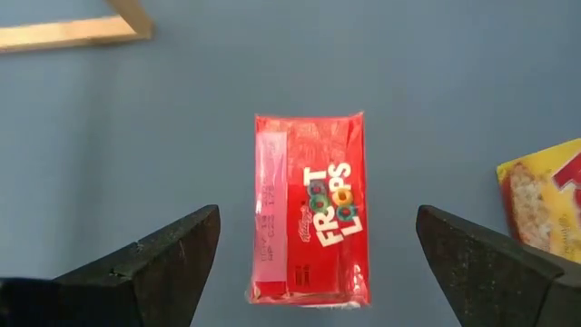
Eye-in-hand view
Input: Vertically in the image, from the yellow box located at x=539, y=177 to the red cereal box located at x=311, y=259: up or down?
A. down
B. up
Output: A.
Input: Which side is the yellow box located at x=539, y=177 on compared to the red cereal box located at x=311, y=259 in the image, right or left?
A. right
B. left
Output: A.
Input: How does the yellow box located at x=539, y=177 compare with the red cereal box located at x=311, y=259 in distance from the camera? Pick closer or farther.
A. farther
B. closer
Output: A.
